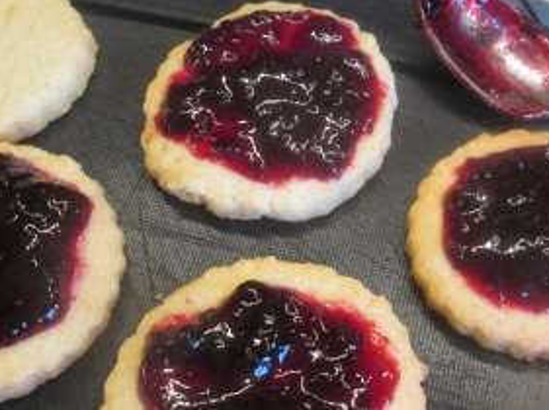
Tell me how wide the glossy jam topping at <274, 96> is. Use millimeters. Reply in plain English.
Something like 51 millimeters.
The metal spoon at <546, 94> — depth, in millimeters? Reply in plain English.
The depth is 370 millimeters.
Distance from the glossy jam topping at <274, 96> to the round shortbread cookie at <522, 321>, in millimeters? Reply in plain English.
~78 millimeters
